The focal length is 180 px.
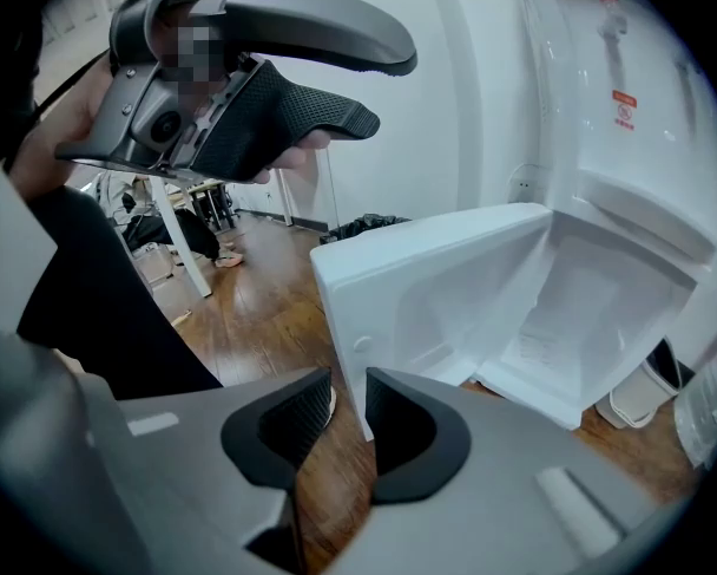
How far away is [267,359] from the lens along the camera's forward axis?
468mm

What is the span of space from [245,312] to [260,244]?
0.869 metres

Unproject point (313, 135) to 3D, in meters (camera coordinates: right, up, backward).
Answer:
(-0.029, 0.098, -0.091)

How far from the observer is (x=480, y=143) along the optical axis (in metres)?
0.375

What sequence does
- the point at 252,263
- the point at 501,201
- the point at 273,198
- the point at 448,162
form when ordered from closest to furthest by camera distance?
the point at 448,162
the point at 501,201
the point at 252,263
the point at 273,198

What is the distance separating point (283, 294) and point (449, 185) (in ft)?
2.320

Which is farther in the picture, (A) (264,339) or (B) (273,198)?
(B) (273,198)

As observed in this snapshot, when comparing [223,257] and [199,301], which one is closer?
[199,301]

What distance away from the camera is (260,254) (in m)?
1.147

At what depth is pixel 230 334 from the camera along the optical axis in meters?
0.550

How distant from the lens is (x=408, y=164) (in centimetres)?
41.5

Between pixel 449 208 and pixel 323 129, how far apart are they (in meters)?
0.406

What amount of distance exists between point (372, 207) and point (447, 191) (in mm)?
277

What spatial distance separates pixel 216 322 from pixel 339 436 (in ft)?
2.092

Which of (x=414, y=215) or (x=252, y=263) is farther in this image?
(x=252, y=263)

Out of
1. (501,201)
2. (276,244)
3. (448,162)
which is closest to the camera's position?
(448,162)

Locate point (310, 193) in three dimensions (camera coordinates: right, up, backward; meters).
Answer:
(-0.379, 0.751, -1.282)

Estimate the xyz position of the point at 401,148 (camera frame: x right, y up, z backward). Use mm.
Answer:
(119, 379, -403)

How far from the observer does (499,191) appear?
440 mm

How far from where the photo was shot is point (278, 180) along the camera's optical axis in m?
1.520

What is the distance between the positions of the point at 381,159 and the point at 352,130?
18.88 inches

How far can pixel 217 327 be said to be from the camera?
22.85 inches

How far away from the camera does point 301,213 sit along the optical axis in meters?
1.523
